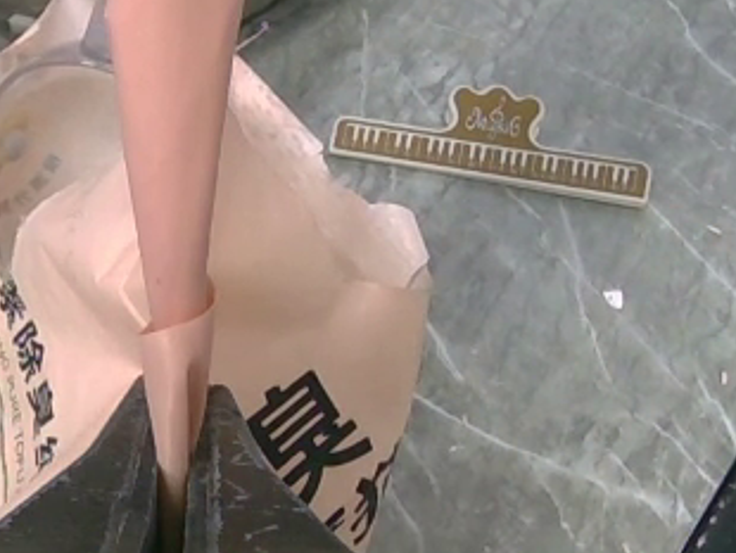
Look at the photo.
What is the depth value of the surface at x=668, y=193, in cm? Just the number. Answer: 46.2
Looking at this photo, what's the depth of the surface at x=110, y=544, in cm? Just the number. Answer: 8.0
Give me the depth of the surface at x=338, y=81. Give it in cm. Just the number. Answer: 48.5
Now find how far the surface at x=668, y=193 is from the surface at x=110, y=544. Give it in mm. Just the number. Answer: 420
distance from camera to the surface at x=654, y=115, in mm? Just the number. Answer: 488
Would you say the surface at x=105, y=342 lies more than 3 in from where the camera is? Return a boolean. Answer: True
